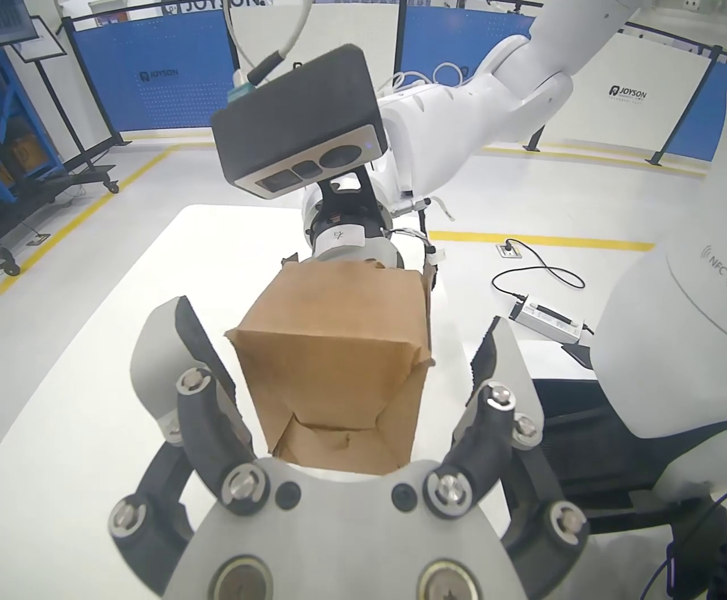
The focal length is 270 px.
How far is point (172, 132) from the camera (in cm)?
278.5
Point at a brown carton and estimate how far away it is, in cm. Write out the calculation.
Position in the image: (334, 355)
Edges: (239, 362), (426, 370)
Size in the image = sqrt((426 - 239)**2 + (370 - 362)**2) = 187 px
True size ~ 7.3 cm
Depth = focal length * true size / size in the image = 270 * 7.3 / 187 = 10.5 cm
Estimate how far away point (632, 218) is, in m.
1.818
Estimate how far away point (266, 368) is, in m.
0.109
